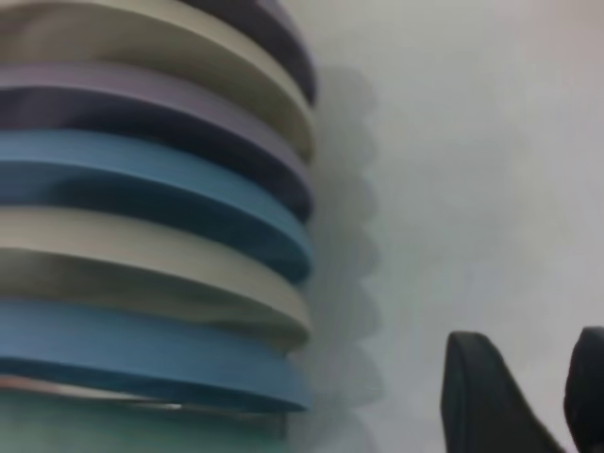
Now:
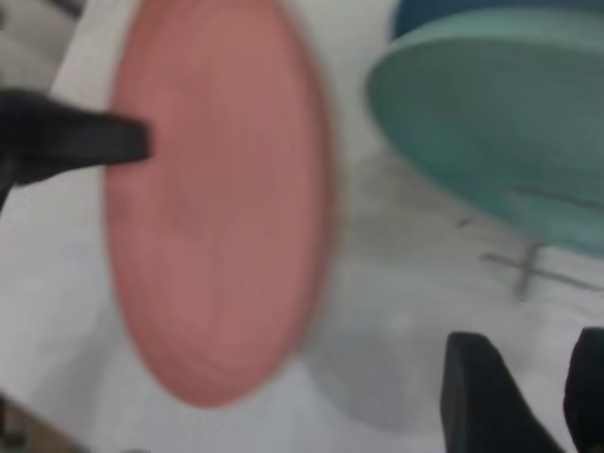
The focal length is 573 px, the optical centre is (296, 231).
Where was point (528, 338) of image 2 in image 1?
out of view
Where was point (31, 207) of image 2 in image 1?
out of view
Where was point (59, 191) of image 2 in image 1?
out of view
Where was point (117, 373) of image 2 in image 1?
out of view
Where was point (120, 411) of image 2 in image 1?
out of view
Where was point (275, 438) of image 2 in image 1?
out of view
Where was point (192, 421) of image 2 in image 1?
out of view
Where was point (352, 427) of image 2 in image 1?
out of view
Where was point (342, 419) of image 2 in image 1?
out of view
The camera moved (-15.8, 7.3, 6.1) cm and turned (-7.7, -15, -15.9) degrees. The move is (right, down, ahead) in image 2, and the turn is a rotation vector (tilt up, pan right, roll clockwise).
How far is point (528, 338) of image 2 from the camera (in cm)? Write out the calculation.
Same point in image 1: out of view, so can't triangulate
Depth ≈ 34.3 cm
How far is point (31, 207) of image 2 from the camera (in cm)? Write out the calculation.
Same point in image 1: out of view, so can't triangulate
Depth ≈ 76.1 cm
